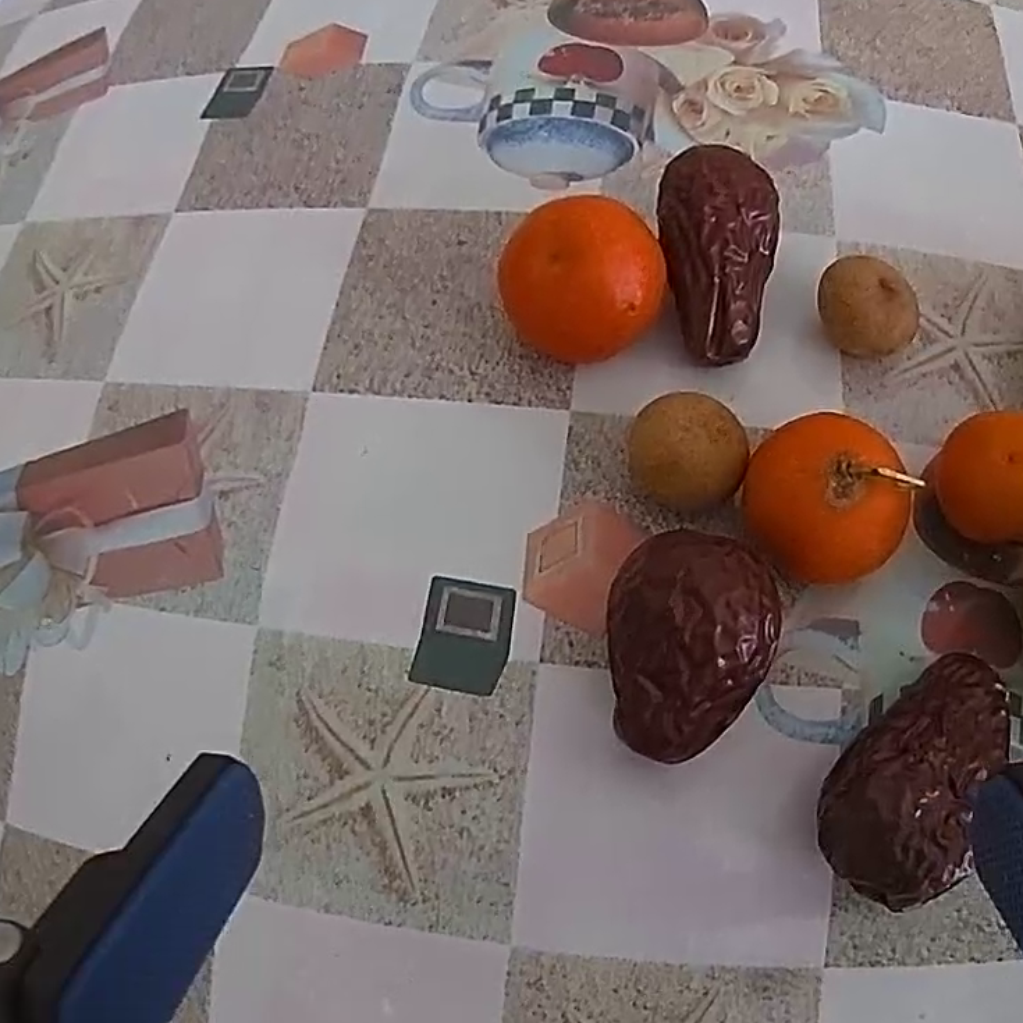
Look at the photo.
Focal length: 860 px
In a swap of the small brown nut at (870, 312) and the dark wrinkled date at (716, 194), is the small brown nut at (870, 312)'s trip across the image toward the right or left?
Left
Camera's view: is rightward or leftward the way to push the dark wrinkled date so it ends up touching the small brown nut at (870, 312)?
Rightward
